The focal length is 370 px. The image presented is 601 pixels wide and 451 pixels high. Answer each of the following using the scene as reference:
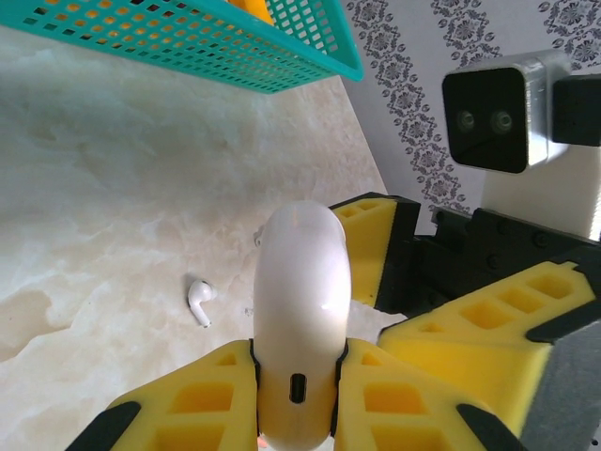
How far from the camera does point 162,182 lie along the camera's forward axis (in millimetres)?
275

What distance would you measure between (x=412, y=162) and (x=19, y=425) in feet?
2.247

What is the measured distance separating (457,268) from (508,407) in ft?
0.315

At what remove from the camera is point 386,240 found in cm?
18.7

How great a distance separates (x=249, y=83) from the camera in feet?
1.246

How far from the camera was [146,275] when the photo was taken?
0.790 feet

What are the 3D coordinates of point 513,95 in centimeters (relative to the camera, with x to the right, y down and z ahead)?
(7.9, -4.8, 13.2)

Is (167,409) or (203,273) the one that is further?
(203,273)

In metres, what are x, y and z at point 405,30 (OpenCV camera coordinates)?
(0.201, -0.359, 0.664)

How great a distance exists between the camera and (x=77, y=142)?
0.231 meters

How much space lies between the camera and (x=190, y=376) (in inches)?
2.85

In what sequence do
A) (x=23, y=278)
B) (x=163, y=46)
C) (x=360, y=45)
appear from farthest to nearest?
(x=360, y=45) → (x=163, y=46) → (x=23, y=278)

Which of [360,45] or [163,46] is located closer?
[163,46]

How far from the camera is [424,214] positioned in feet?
2.375

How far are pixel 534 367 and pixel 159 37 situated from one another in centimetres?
27.5

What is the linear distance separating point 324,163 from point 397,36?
349mm

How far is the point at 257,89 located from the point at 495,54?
44.4cm

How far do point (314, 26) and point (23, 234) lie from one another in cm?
36.8

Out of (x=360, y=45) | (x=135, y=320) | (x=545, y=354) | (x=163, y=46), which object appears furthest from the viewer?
(x=360, y=45)

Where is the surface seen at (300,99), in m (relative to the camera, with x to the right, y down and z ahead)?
(0.008, -0.176, 0.502)

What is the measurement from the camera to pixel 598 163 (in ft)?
0.442

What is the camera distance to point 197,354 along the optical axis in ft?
0.828

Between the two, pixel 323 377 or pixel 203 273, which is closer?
pixel 323 377
